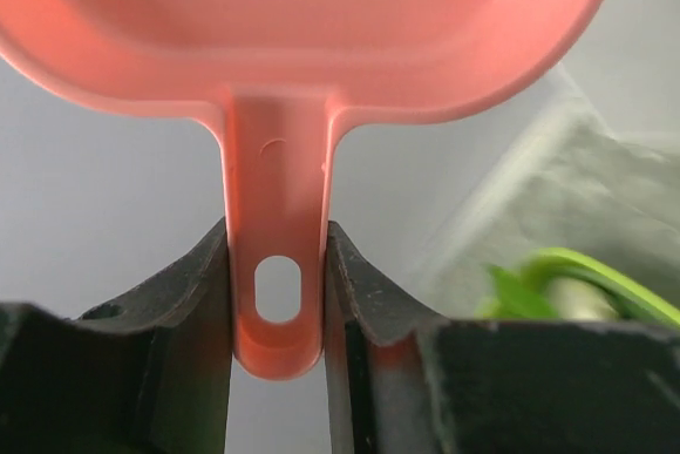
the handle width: 25 millimetres
